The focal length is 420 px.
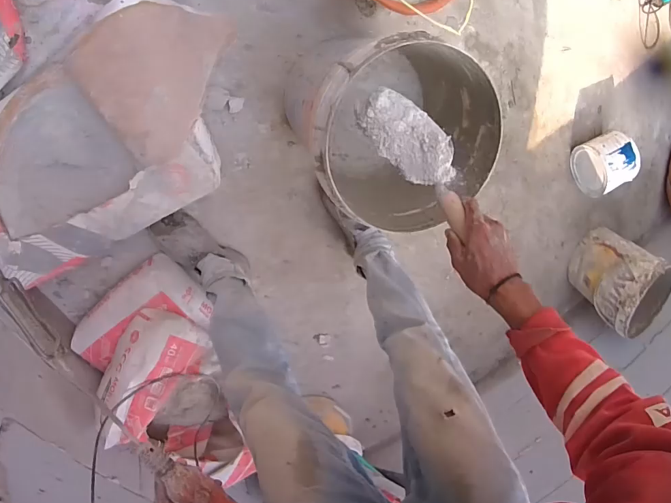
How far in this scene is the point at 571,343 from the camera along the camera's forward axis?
42.8 centimetres

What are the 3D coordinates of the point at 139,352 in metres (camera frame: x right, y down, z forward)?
(-0.405, 0.221, 0.792)

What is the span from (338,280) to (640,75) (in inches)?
52.14

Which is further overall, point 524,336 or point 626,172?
point 626,172

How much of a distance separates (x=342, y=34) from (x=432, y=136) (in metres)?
0.392

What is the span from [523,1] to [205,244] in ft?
3.369

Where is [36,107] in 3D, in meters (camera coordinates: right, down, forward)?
(-0.558, -0.256, 0.600)

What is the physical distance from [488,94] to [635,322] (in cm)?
129.7

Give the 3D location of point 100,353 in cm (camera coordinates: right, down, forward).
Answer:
(-56.3, 26.2, 88.3)

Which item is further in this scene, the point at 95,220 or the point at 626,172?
the point at 626,172

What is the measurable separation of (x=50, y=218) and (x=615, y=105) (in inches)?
68.07

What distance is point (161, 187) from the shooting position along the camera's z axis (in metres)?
0.737

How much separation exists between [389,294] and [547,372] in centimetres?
40.4

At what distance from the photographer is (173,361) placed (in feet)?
2.764

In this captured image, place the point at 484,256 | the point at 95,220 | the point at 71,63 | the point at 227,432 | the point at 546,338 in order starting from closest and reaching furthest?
the point at 546,338, the point at 484,256, the point at 71,63, the point at 95,220, the point at 227,432

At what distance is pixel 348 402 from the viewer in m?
1.438

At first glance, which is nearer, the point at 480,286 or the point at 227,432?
the point at 480,286

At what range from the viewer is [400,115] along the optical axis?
1.878ft

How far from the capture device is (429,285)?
1265 mm

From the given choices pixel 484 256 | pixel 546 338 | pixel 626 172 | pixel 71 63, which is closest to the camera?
pixel 546 338

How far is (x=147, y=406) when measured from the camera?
782 mm

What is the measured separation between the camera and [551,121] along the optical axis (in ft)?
3.672

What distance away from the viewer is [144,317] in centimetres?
84.6
